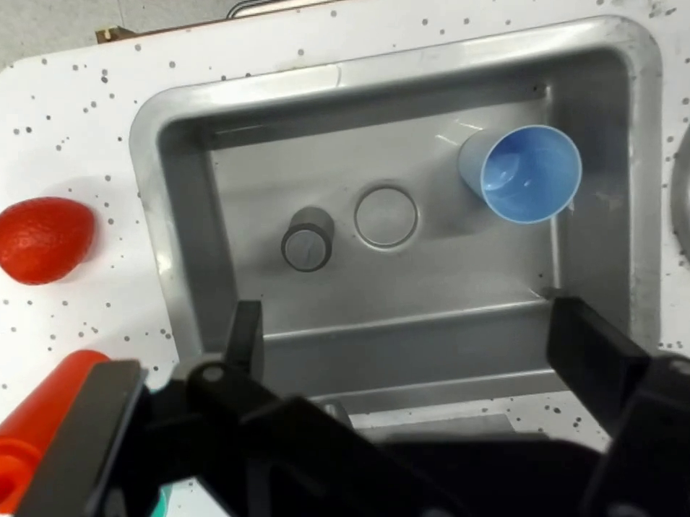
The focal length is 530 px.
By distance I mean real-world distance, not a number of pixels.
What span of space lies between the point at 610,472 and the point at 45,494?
0.084 m

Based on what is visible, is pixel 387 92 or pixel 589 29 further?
pixel 387 92

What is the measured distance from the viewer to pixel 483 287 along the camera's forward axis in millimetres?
341

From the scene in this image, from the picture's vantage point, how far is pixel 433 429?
0.954 ft

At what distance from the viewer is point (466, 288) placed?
0.341 metres

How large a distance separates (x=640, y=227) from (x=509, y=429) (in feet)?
0.396

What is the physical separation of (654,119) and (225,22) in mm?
201

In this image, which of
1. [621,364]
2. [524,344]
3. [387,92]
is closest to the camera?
[621,364]

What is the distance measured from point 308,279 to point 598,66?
7.71 inches

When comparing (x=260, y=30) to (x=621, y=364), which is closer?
(x=621, y=364)

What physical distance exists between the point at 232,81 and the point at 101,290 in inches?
5.29

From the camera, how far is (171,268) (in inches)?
10.63

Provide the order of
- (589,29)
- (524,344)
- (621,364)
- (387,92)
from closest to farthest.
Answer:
(621,364), (589,29), (387,92), (524,344)

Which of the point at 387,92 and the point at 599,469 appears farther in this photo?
the point at 387,92

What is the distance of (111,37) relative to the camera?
0.844 feet

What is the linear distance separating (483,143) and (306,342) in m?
0.163

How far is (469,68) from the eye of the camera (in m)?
0.249

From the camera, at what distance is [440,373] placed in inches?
11.59

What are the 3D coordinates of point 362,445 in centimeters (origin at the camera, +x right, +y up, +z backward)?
(0.3, -3.1, -8.7)

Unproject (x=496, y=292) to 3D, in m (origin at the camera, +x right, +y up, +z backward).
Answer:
(0.096, -0.022, -0.342)

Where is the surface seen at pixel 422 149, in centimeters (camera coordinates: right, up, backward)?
(4.6, 6.6, -32.0)

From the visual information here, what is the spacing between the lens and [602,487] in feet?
0.251

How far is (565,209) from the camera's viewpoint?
312 mm
